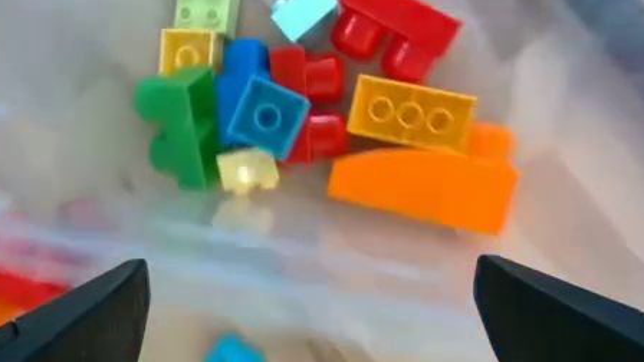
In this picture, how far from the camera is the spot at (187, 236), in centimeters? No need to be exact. Estimated at 30 cm.
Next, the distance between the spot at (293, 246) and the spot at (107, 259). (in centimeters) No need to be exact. About 13 cm.
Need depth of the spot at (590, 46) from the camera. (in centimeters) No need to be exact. Close to 28 cm.
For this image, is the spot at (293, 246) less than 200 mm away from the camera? No.
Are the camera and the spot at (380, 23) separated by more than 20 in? No.
